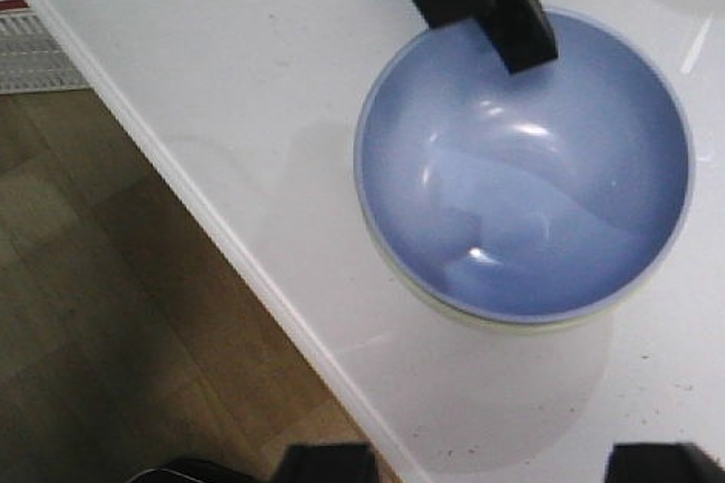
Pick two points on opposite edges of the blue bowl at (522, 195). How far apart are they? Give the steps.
Actual size ≈ 13.7 cm
Opposite edges: (358, 189), (688, 153)
Size in pixels = sqrt((688 - 358)^2 + (189 - 153)^2) = 332 px
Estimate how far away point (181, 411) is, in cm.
123.0
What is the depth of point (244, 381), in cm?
125.2
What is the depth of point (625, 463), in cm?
10.6
